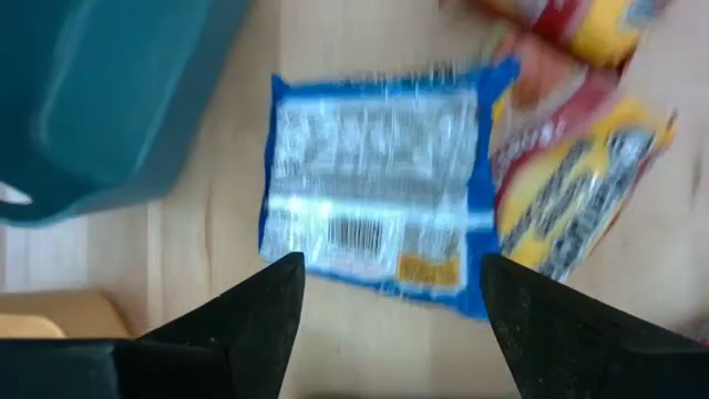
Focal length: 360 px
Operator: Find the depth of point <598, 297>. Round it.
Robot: About 20 cm from the camera.
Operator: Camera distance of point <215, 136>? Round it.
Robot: About 24 cm from the camera.
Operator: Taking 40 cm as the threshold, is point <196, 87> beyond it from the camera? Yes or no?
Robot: No.
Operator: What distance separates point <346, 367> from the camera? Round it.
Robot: Roughly 22 cm.
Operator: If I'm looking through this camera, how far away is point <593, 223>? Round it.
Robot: Maybe 17 cm.
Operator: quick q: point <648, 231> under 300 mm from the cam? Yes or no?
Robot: Yes.
